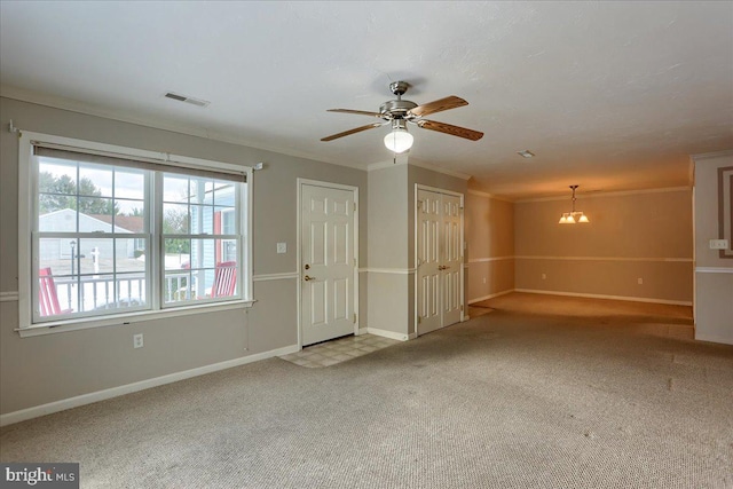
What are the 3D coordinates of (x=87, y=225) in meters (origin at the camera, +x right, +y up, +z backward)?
(-2.27, 0.16, -3.04)

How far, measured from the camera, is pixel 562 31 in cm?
196

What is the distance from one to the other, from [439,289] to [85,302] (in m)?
4.21

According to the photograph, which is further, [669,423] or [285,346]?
[285,346]

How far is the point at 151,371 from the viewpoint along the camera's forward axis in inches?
131

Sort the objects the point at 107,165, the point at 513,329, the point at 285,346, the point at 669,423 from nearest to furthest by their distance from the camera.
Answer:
the point at 669,423 → the point at 107,165 → the point at 285,346 → the point at 513,329

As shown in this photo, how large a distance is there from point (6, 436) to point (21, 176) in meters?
1.79

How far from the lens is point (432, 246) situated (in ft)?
17.7

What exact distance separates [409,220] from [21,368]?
401cm

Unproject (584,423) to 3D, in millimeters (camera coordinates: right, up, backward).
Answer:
(1533, -1255, -2617)

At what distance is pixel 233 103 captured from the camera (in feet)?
9.77

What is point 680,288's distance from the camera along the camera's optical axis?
7.37m

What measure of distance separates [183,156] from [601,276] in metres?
8.56

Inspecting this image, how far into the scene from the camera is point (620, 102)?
2.94 metres

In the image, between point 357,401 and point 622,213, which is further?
point 622,213

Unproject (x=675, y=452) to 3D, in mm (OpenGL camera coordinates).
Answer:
(1857, -1254, -2242)

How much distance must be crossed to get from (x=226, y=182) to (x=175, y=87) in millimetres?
1334

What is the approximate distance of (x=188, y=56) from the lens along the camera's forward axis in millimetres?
2225

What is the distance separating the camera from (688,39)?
2039mm

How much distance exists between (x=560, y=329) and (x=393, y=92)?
4.47 m

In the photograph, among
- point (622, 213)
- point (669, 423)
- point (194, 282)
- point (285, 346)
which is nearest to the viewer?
point (669, 423)

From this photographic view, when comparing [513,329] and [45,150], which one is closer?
[45,150]

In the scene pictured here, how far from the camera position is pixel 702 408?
9.30 ft
